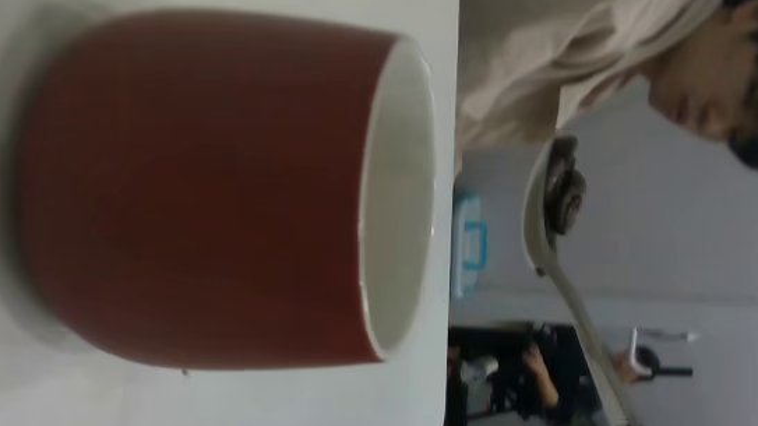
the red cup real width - 11 centimeters
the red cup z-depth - 18 centimeters
